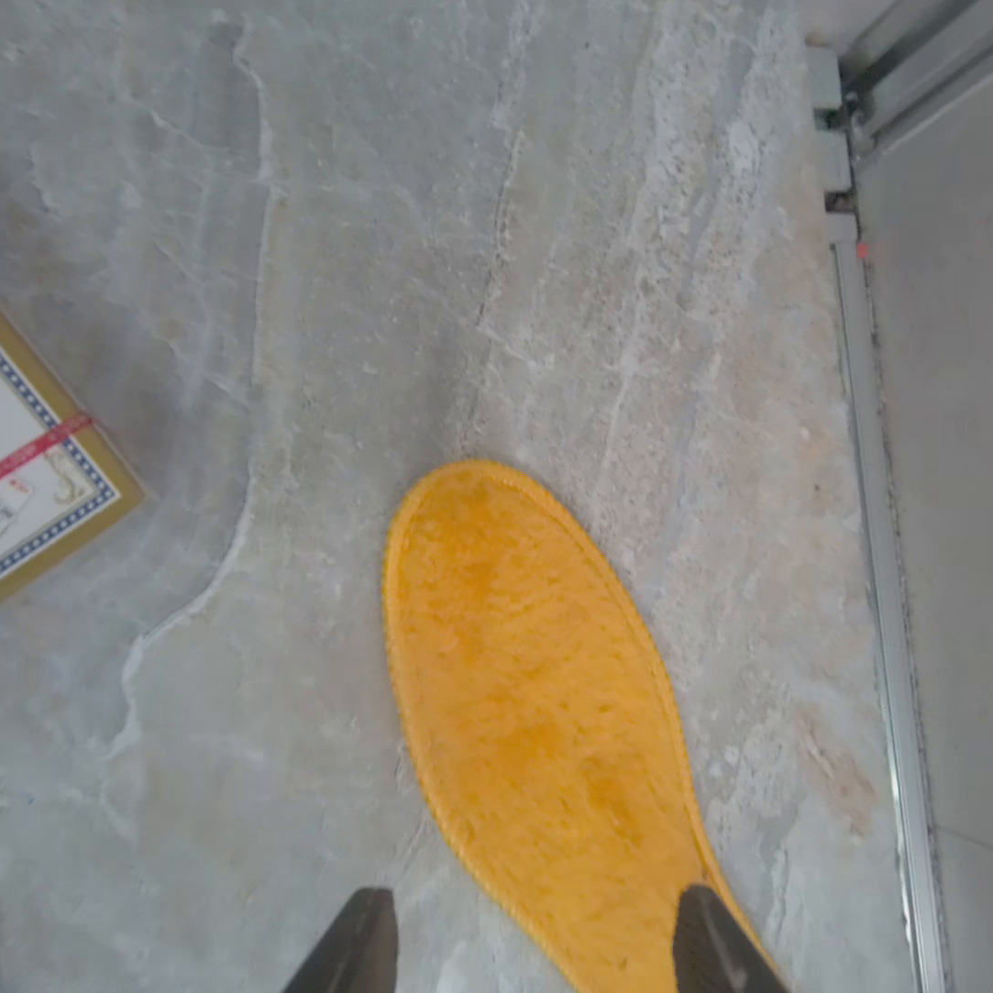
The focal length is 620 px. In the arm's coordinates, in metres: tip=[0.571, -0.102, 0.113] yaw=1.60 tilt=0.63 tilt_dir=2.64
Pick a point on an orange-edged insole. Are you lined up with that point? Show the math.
Orange-edged insole: pixel (529, 672)
Going straight down, the gripper lands at: (433, 778)
Offset right in the picture ≈ 0.028 m
Offset up in the picture ≈ 0.026 m
Picture right, in the arm's axes = (cos(yaw), sin(yaw)) = (cos(1.60), sin(1.60)) = (-0.029, 1.000)
Picture up, in the arm's axes = (-sin(yaw), cos(yaw)) = (-1.000, -0.029)
Move = offset right × picture right + offset up × picture up = 0.028 × (-0.029, 1.000) + 0.026 × (-1.000, -0.029) = (-0.027, 0.027) m
New position = tip + move = (0.571, -0.102) + (-0.027, 0.027) = (0.544, -0.075) m
Distance to move = √((-0.027)² + 0.027²) = 0.038 m
Lined up (within 0.02 m)? 0.038 ≥ 0.02, so no
